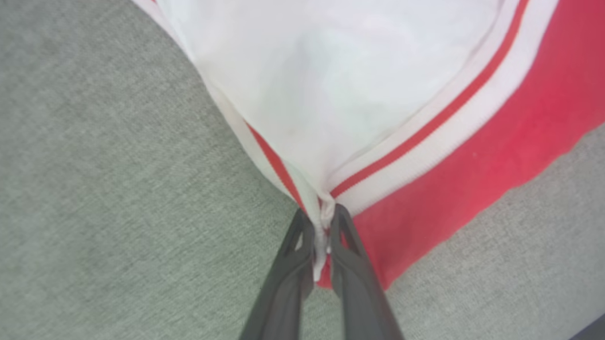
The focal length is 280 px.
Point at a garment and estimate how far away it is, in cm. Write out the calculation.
Pixel: (562, 56)
Edges: (416, 20), (416, 260)
Size in pixels = 260 - 20 = 240 px
Physical size ~ 9.4 cm
Distance from the camera = focal length * physical size / size in pixels = 280 * 9.4 / 240 = 11.0 cm
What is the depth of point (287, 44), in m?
0.096
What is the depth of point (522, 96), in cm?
10.9
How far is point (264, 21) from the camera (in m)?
0.094
